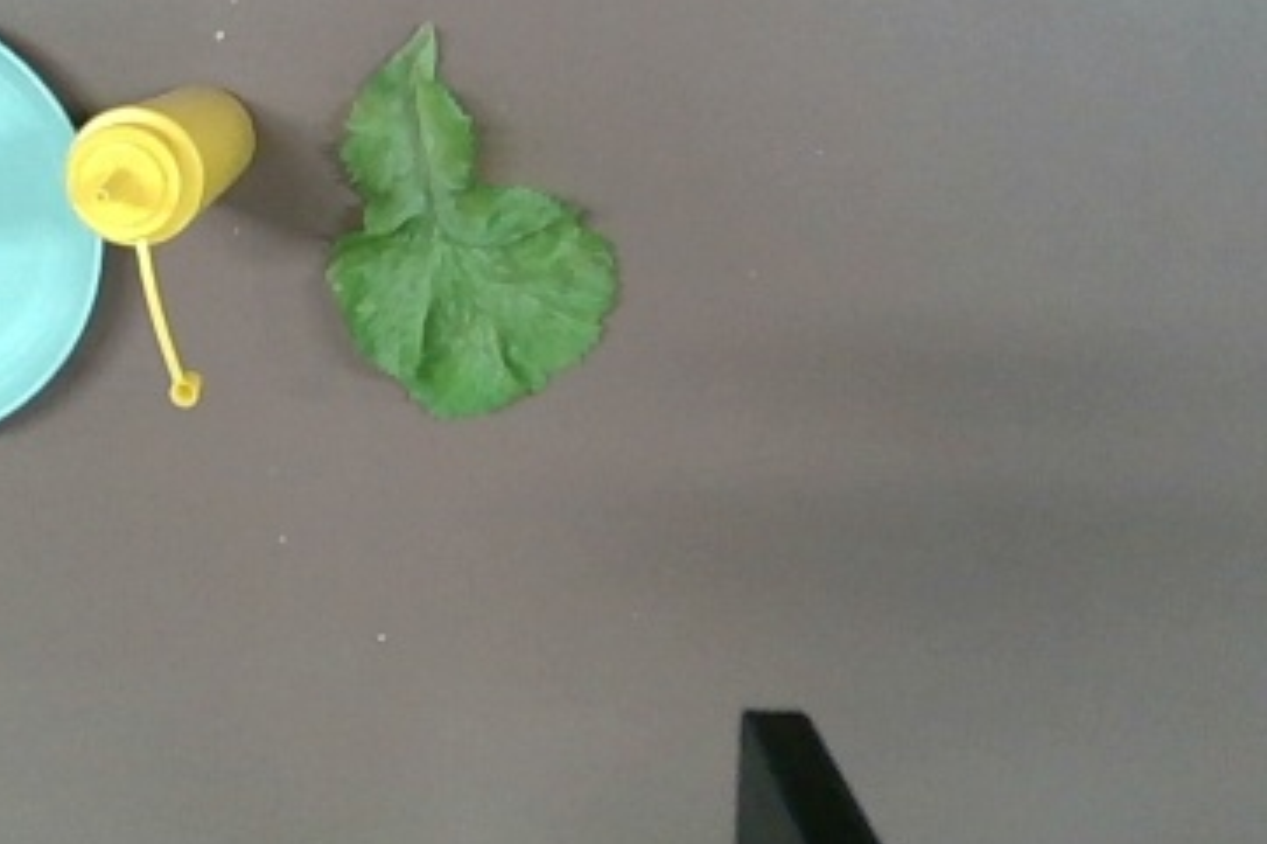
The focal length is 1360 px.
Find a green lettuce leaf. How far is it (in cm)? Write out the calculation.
Pixel: (477, 292)
Edges: (345, 128), (550, 377)
Size in pixels = sqrt((550 - 345)**2 + (377 - 128)**2) = 323 px
Physical size ~ 14.4 cm
Distance = focal length * physical size / size in pixels = 1360 * 14.4 / 323 = 60.6 cm
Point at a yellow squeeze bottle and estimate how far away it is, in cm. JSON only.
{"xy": [148, 169], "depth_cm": 44.7}
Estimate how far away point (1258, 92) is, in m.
0.593
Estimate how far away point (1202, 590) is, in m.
0.638
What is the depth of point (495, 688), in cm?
64.9
